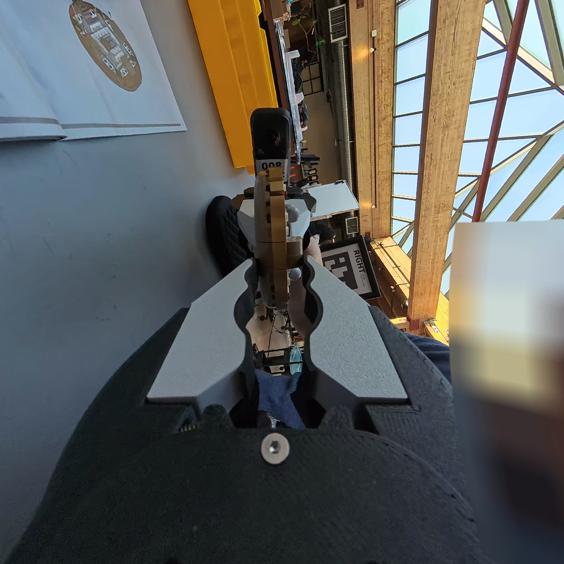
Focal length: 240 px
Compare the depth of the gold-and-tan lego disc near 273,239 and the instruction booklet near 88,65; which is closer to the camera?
The gold-and-tan lego disc
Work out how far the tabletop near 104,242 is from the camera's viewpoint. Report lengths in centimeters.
~15.4cm
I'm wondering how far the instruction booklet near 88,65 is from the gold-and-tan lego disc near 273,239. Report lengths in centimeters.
~17.9cm
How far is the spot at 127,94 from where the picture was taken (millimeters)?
~198mm
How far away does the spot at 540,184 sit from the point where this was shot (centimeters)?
~486.1cm
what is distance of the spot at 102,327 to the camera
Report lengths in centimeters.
~14.4cm
